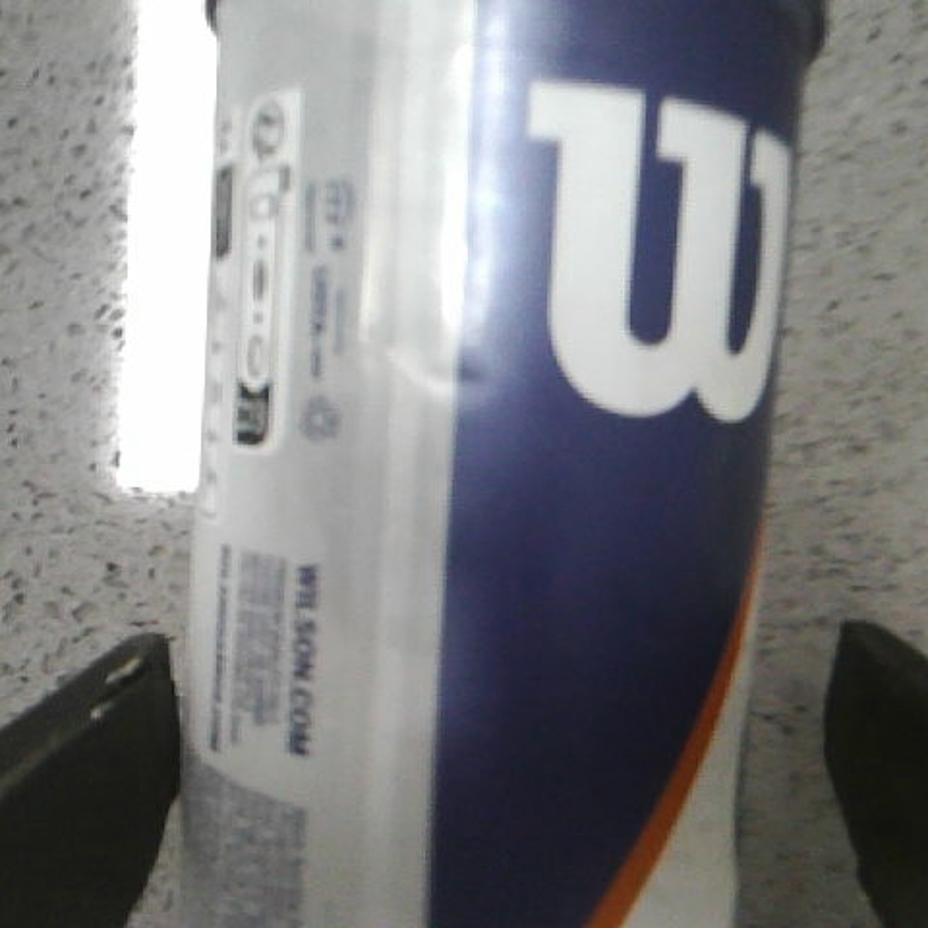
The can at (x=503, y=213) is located 6.3 centimeters from the end effector's fingertips.
